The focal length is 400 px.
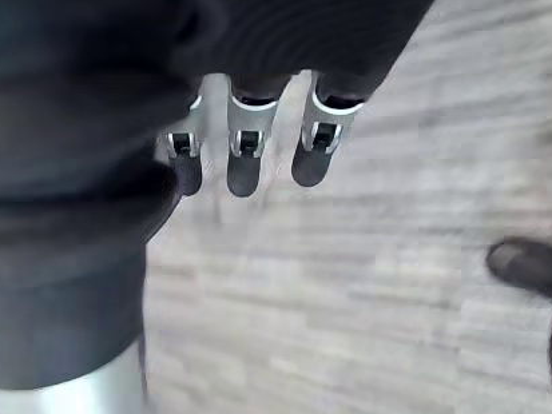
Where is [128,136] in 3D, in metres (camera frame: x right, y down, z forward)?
(-0.024, -0.011, 0.064)

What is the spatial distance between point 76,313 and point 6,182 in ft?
0.161

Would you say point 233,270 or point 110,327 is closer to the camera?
point 110,327

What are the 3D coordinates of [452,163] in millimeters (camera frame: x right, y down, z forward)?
(260, -62, 632)

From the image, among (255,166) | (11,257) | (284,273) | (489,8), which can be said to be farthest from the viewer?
(284,273)

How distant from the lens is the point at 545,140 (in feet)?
1.829

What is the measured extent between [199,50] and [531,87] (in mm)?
606

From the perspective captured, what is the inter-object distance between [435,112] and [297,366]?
2.096ft

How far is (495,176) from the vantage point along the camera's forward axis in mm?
602

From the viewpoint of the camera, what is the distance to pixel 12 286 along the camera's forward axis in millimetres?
94

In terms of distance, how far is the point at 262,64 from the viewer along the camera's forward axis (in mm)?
72

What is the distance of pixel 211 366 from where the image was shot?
1.207 metres

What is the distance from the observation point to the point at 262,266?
0.942m

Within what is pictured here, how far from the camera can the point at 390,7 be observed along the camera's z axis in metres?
0.067

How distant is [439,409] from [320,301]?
289 millimetres

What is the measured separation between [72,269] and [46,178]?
0.116 ft

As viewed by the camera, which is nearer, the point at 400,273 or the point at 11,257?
the point at 11,257

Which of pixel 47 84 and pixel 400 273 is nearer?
pixel 47 84

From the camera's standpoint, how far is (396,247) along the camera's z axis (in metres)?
0.718

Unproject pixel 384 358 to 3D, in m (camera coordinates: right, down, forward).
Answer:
(0.210, 0.297, 0.785)

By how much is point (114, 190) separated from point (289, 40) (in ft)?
0.175

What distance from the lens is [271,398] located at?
1049 mm

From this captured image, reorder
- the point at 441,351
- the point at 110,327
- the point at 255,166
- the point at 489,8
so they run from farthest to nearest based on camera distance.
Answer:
the point at 441,351 > the point at 489,8 > the point at 255,166 > the point at 110,327
